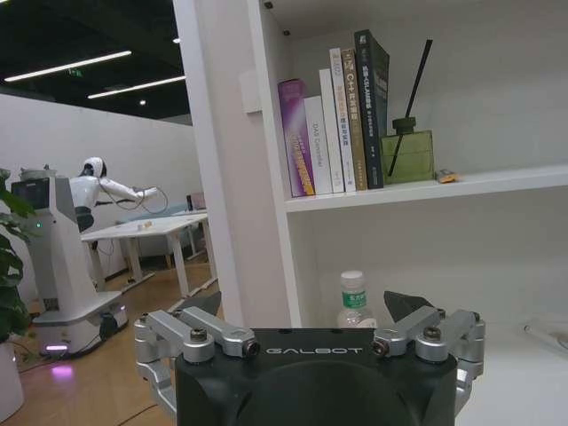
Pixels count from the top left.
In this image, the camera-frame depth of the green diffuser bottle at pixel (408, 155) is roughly 2.1 ft.
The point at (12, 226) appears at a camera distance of 6.9 ft.
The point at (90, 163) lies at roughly 9.6 ft from the camera.
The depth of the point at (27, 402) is 6.7 ft.
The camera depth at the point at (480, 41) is 2.3 ft.
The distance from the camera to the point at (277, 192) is 1.9 ft.
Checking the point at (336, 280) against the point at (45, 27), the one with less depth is the point at (336, 280).
